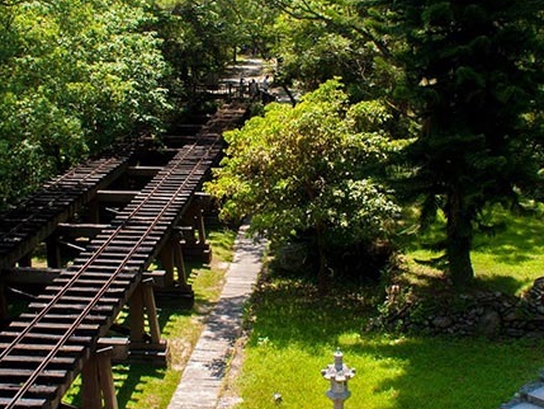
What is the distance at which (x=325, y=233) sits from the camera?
58.0 ft

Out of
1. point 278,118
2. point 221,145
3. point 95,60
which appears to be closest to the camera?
point 278,118

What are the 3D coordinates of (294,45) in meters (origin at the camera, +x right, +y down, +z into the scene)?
(0.65, -4.52, 22.40)

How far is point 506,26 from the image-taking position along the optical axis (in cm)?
1395

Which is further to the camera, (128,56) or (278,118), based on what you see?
(128,56)

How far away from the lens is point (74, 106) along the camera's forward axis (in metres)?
20.6

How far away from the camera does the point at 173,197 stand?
1917 cm

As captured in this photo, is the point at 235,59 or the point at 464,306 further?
the point at 235,59

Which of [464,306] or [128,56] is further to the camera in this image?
[128,56]

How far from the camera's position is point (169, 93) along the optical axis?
29.4 metres

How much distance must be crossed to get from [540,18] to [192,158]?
1201 cm

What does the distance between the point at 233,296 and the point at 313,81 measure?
9450 mm

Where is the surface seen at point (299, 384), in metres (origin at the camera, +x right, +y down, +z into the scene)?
(0.48, 3.05, 13.54)

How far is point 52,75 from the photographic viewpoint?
61.3 ft

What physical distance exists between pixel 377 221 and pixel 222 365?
166 inches

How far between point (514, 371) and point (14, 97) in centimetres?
1189

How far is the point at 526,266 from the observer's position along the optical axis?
16445 mm

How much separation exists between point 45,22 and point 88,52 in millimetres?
1409

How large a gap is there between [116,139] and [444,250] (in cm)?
1339

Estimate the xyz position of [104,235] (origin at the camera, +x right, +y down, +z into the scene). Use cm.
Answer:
(-349, 65, 1652)

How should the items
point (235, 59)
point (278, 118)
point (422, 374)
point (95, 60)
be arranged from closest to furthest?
point (422, 374) → point (278, 118) → point (95, 60) → point (235, 59)

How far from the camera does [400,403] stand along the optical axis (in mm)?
12412

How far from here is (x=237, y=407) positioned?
504 inches
